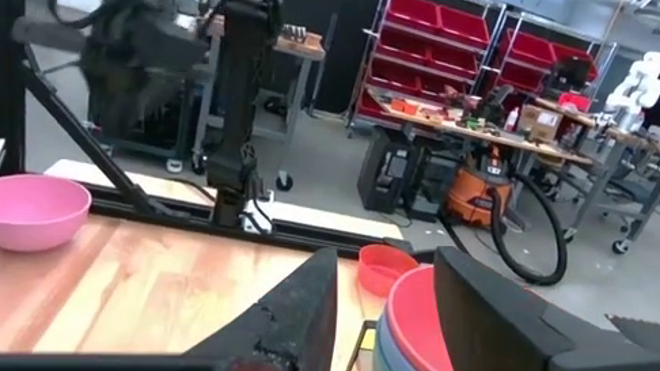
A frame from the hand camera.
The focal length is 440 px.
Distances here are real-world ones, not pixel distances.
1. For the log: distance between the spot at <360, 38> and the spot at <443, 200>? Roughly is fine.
Somewhere around 219 centimeters.
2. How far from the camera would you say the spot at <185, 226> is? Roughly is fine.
Estimated at 78 centimeters.
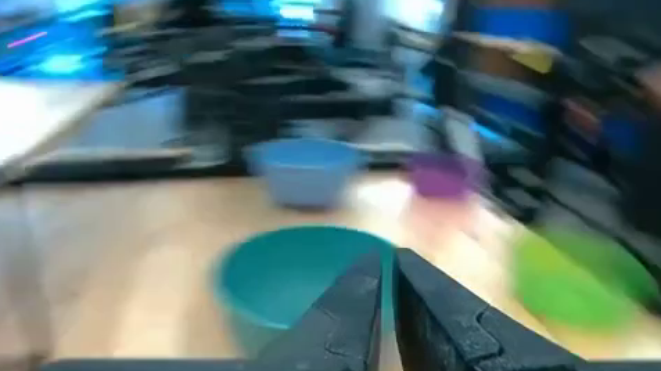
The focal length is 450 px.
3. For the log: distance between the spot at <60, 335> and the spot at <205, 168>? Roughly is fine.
Somewhere around 39 centimeters.
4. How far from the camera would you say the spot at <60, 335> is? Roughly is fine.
Estimated at 34 centimeters.
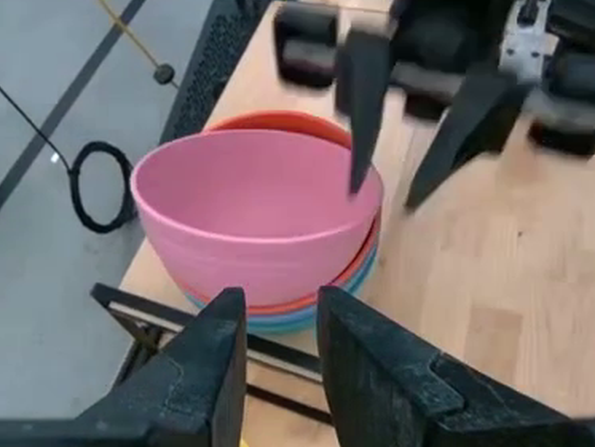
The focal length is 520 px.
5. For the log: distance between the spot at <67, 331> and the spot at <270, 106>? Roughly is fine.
Somewhere around 122 centimeters.
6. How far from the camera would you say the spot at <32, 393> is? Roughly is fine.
Estimated at 137 centimeters.
